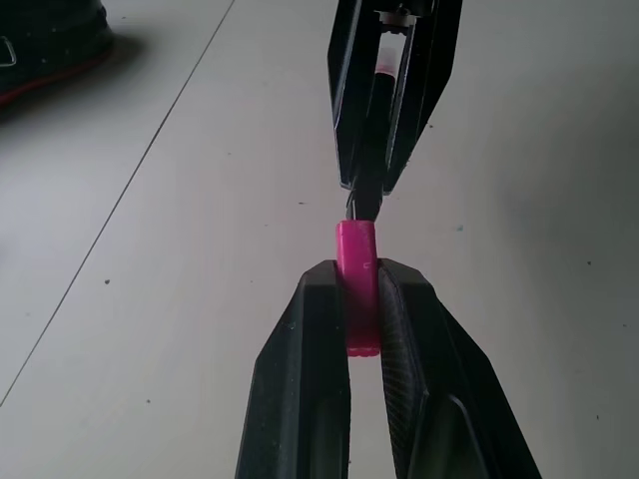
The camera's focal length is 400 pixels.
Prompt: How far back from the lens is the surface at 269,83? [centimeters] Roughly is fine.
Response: 30 centimeters or so.

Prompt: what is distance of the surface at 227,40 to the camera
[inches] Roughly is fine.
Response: Close to 14 inches.

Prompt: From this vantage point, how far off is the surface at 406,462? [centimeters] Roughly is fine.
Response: Depth: 7 centimeters.

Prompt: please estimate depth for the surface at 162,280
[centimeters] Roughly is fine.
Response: 21 centimeters or so.

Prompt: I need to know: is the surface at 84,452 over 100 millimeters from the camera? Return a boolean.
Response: true

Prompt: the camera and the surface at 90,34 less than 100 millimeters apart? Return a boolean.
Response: false

